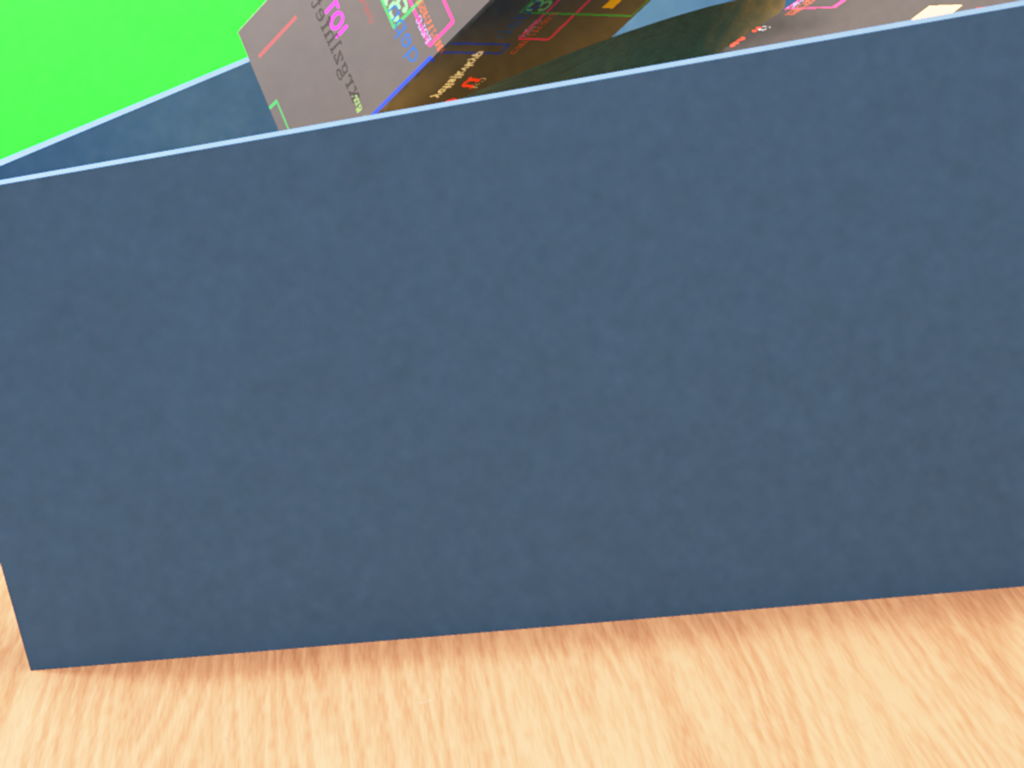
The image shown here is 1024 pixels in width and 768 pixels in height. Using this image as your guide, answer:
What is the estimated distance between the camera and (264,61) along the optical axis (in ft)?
3.418

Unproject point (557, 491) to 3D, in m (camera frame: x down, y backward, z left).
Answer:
(0.034, -0.916, -0.014)

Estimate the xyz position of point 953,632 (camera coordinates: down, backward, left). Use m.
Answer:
(0.071, -0.838, -0.127)

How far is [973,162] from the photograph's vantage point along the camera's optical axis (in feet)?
2.725

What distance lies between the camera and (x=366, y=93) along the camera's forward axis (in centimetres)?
100.3

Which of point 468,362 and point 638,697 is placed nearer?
point 638,697

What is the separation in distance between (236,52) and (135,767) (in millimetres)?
855

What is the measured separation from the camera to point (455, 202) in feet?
2.952

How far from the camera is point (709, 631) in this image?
0.890 m

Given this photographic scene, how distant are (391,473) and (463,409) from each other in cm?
3.6

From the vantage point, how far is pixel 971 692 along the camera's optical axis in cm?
78.9

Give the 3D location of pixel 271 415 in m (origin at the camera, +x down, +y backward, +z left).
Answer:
(0.010, -0.949, 0.078)

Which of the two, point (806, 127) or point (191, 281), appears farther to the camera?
point (191, 281)

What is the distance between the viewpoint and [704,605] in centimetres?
90.7

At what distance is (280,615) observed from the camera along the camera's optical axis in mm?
971

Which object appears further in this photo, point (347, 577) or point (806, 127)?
point (347, 577)

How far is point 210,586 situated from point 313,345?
0.099 m

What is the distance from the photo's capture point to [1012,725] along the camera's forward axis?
759 mm

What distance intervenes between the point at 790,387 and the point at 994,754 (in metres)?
0.166

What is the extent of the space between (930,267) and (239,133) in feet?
1.320

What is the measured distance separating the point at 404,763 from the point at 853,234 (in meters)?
0.201
